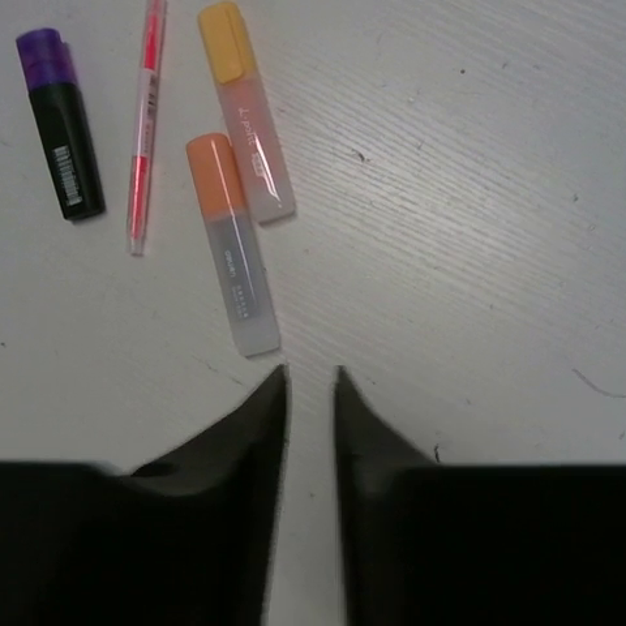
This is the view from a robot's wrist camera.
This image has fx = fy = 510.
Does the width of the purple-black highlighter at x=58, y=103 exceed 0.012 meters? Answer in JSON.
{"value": true}
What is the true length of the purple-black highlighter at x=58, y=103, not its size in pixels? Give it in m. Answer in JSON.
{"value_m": 0.106}
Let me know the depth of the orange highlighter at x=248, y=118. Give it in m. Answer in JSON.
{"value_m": 0.264}
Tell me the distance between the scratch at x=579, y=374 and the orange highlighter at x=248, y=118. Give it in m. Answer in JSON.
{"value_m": 0.213}
